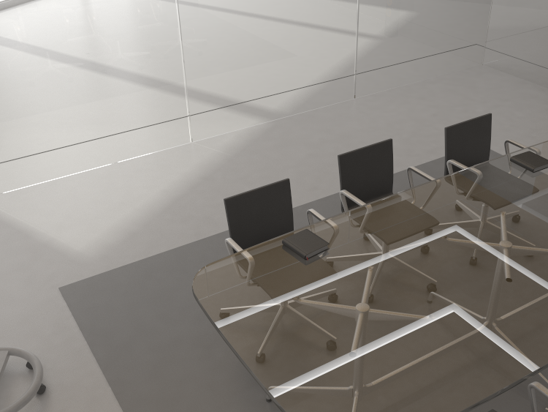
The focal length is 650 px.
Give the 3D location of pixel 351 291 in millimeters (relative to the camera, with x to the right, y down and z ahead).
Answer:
(356, 392, 2953)

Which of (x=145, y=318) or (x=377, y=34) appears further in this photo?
(x=377, y=34)

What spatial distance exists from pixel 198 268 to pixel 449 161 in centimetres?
180

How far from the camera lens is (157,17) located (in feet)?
17.6

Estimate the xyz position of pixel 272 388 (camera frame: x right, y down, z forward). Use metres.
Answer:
(-0.01, 0.70, 2.46)

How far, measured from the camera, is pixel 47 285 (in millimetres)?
4247

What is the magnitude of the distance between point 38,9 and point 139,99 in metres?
1.08

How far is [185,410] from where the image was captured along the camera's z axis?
3.30 metres

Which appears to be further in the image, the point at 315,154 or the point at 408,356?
the point at 315,154

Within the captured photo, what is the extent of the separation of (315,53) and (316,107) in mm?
560

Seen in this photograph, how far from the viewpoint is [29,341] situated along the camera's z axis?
3.78m

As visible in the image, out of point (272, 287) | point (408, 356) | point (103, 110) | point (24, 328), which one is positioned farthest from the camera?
point (103, 110)

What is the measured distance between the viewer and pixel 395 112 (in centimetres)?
652

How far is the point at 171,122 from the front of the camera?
5.84 m

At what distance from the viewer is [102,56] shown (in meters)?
5.26

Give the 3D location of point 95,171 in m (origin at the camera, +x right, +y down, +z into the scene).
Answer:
(-1.54, -0.29, 5.60)

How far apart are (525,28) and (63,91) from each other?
189 inches

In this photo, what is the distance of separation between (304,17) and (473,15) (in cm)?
226

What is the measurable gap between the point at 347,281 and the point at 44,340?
1908 mm

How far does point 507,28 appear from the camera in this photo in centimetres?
718

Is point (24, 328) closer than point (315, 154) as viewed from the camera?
Yes

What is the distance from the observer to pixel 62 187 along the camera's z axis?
17.6ft

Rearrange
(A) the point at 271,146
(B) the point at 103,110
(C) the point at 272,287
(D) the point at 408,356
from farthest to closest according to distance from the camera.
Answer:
(A) the point at 271,146 → (B) the point at 103,110 → (C) the point at 272,287 → (D) the point at 408,356
